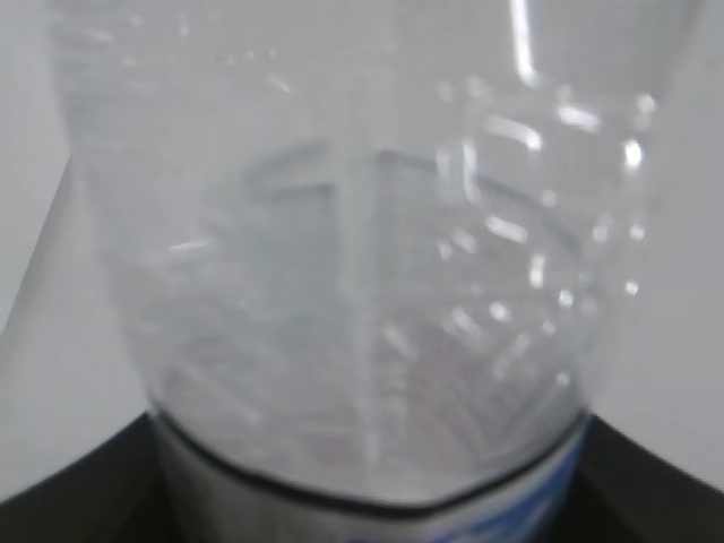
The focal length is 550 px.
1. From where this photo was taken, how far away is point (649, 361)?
roughly 18.8 centimetres
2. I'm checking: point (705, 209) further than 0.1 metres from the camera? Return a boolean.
true
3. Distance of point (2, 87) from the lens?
roughly 22.6 centimetres
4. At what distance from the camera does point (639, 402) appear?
roughly 18.3 centimetres
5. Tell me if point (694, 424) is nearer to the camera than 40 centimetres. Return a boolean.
true
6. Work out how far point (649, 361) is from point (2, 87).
roughly 26.6 centimetres
